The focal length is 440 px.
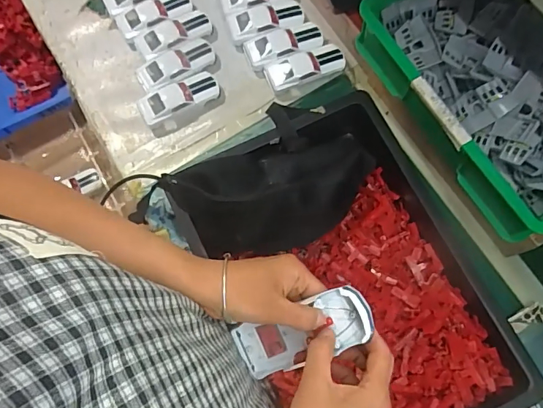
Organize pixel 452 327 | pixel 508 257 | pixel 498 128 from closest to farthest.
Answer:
pixel 498 128 < pixel 452 327 < pixel 508 257

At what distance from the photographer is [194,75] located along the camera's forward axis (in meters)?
0.751

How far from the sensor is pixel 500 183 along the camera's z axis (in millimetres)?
507

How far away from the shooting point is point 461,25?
1.829 feet

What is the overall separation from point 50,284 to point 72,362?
3.9 centimetres

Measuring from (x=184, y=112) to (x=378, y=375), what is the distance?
21.04 inches

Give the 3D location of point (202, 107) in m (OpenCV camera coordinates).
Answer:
(-0.115, -0.160, 0.744)

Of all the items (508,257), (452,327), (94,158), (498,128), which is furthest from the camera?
(94,158)

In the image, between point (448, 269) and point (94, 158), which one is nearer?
point (448, 269)

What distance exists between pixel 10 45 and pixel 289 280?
105.6 cm

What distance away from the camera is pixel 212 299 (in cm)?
35.9

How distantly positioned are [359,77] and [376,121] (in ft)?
0.448

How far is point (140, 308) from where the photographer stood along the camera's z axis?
0.248 metres

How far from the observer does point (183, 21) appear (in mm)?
787

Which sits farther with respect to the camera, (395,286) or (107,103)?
(107,103)

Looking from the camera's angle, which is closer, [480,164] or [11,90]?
[480,164]

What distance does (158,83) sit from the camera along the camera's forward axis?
0.754 m

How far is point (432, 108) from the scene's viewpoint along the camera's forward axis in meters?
0.528

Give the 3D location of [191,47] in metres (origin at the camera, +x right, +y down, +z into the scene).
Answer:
(-0.140, -0.275, 0.783)

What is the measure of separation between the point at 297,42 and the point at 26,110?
2.284ft

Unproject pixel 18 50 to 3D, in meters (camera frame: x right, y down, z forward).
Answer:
(-0.614, -0.371, 1.092)

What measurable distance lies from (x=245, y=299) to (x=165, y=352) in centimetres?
12.7

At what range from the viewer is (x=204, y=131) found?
738 mm
